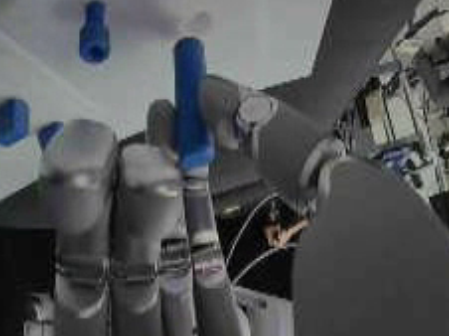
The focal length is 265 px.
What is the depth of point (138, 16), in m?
0.110
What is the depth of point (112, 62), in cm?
13.1
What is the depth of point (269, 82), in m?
0.219
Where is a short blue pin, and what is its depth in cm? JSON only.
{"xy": [92, 30], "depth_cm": 8.6}
